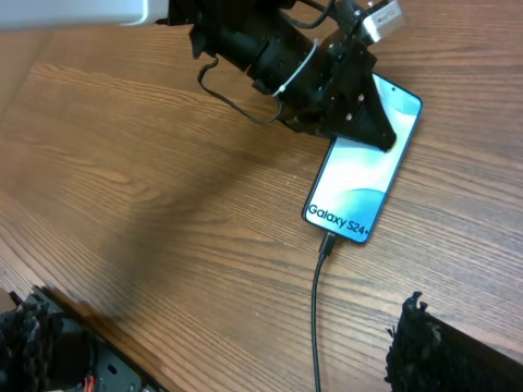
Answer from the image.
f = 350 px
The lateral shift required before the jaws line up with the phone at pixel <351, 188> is 5.0 inches right.
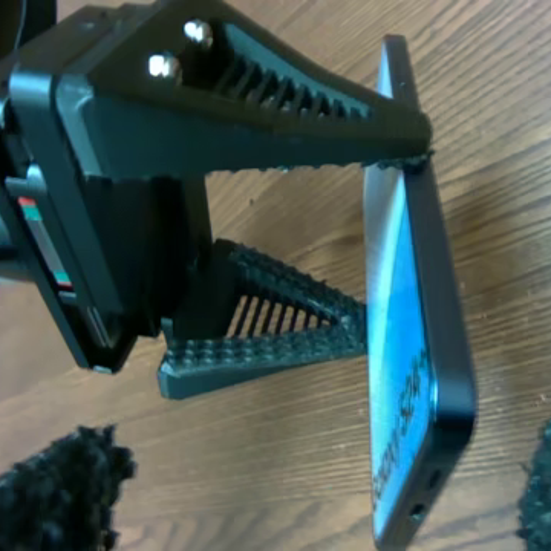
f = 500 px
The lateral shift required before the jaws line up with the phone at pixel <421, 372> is 0.7 inches right.
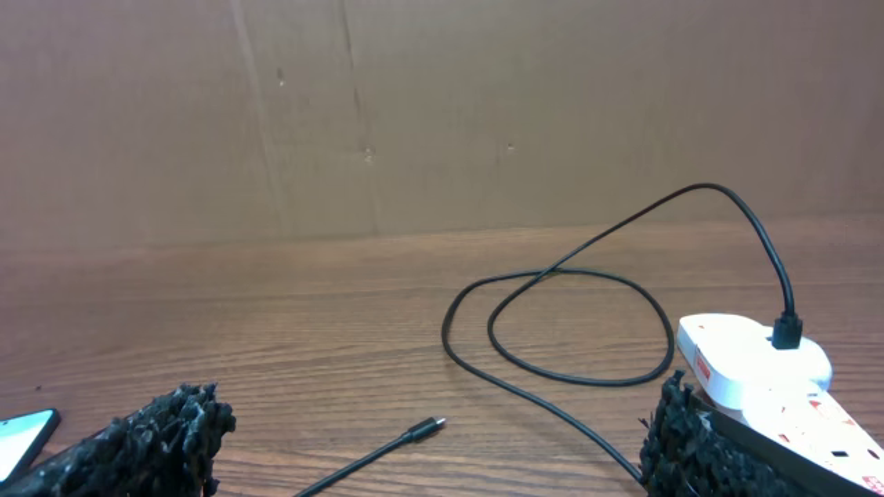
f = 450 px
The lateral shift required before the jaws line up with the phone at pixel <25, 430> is 12.9 inches left.
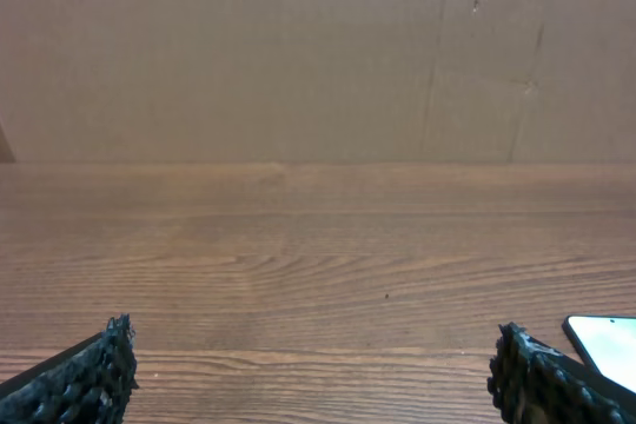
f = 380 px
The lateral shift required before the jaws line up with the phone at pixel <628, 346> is 9.3 inches right.
